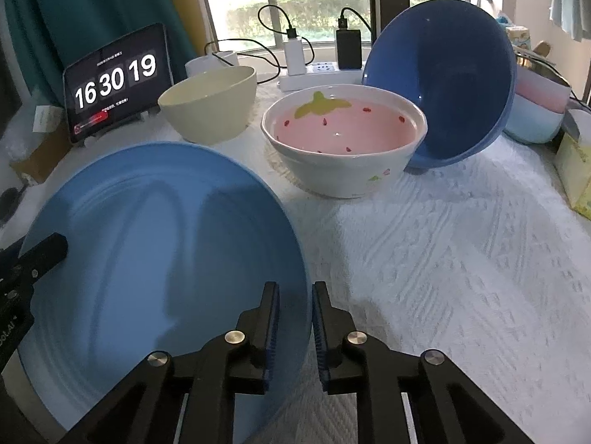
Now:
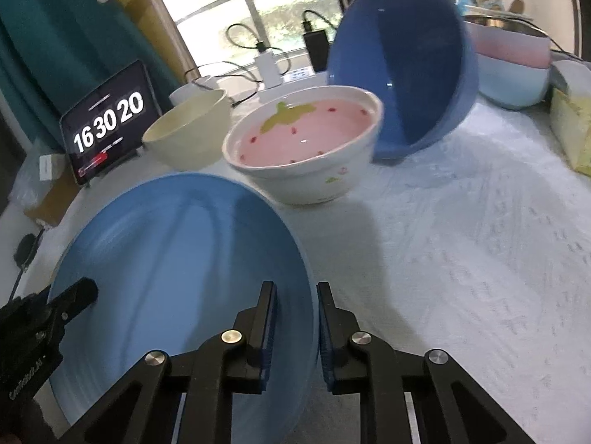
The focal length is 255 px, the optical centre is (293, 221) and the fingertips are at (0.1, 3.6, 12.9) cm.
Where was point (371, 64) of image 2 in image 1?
[405, 75]
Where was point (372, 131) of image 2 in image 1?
[418, 142]
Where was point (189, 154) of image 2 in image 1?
[204, 126]
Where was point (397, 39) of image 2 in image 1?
[435, 58]
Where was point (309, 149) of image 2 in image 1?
[340, 143]
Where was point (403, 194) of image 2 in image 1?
[426, 203]
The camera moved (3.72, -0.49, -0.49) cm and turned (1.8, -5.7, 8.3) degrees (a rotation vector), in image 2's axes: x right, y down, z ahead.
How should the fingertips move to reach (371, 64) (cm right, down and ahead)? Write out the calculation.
Match in image 1: (405, 75)
Lens distortion: too large to triangulate
Estimated depth ≈ 22.5 cm
Right of the camera ≈ 8.4 cm
Down from the camera ≈ -16.7 cm
From the fingertips = (right, down, depth) - fingertips = (8.4, -16.7, 22.5) - (0.1, 3.6, 12.9) = (8.3, -20.3, 9.6) cm
Between the fingers? no
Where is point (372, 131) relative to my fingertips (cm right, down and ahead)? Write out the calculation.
Match in image 1: (418, 142)
Lens distortion: too large to triangulate
Estimated depth ≈ 13.5 cm
Right of the camera ≈ 4.5 cm
Down from the camera ≈ -5.2 cm
From the fingertips = (right, down, depth) - fingertips = (4.5, -5.2, 13.5) - (0.1, 3.6, 12.9) = (4.4, -8.8, 0.6) cm
Between the fingers? no
